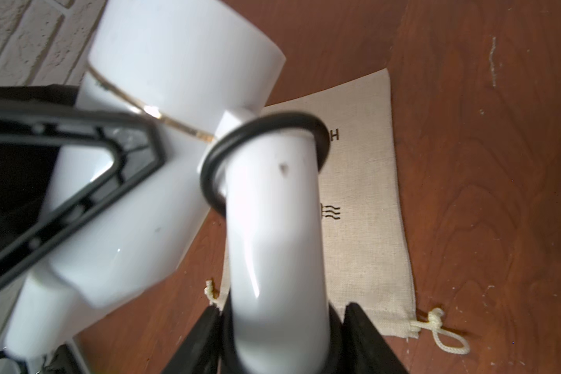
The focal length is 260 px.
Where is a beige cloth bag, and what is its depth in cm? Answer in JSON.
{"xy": [367, 264], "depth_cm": 24.8}
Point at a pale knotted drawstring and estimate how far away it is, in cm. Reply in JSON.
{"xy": [432, 325], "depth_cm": 21.0}
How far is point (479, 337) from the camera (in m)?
0.197
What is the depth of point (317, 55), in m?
0.353
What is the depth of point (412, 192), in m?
0.248
